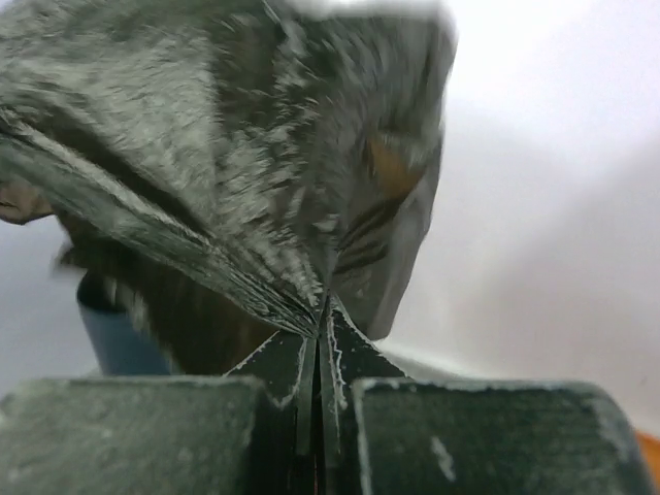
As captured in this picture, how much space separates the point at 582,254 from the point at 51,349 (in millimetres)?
968

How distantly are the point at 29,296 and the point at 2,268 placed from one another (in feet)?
0.250

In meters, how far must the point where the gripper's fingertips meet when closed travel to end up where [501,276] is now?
0.655

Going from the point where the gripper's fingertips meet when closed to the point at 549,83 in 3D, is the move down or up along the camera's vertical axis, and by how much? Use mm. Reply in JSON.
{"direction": "up", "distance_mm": 238}

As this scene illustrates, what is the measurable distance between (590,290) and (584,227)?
10.2cm

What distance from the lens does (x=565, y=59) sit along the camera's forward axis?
1.904 feet

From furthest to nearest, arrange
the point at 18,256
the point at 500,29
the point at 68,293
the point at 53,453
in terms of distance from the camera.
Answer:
1. the point at 68,293
2. the point at 18,256
3. the point at 500,29
4. the point at 53,453

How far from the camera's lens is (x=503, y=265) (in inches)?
28.68

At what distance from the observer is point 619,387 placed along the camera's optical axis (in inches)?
28.22

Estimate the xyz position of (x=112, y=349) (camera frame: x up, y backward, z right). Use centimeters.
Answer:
(-14.5, -62.7, -30.9)

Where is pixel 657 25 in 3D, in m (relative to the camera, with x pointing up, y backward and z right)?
(0.261, -0.525, 0.384)

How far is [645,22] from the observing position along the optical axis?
1.736 ft

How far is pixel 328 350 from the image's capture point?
0.094 metres

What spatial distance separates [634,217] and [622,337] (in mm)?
196

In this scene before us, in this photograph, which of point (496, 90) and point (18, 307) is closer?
point (496, 90)

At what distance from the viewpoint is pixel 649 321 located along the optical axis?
651 mm

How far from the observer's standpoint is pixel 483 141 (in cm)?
66.9

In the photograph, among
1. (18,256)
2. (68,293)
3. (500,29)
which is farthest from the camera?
(68,293)

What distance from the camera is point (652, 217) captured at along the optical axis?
0.597m

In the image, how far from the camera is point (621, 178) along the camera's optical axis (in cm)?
59.9

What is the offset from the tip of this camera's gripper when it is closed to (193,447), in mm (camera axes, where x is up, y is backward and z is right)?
(3, 119, -6)

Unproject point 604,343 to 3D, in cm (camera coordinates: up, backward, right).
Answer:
(-15.1, -69.8, 43.0)

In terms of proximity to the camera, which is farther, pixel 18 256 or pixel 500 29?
pixel 18 256

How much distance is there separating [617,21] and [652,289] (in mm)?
362

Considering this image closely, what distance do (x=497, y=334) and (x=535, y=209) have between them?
0.240m

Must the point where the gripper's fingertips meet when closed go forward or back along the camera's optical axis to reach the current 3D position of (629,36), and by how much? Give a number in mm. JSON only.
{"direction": "forward", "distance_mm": 392}

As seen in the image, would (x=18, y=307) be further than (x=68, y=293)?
No
